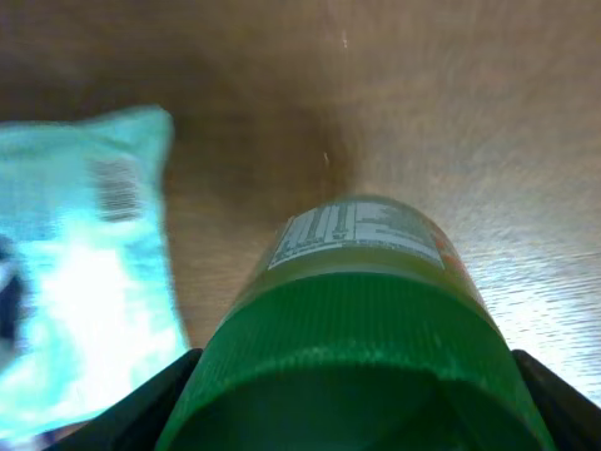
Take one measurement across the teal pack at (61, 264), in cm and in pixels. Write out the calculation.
Real size ~ 10.8 cm
Endpoints: (51, 123), (73, 421)
Size in the image = sqrt((73 - 51)**2 + (421 - 123)**2) = 299 px
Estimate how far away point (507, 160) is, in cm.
18.0
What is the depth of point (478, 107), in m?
0.173
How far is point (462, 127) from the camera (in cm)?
17.5
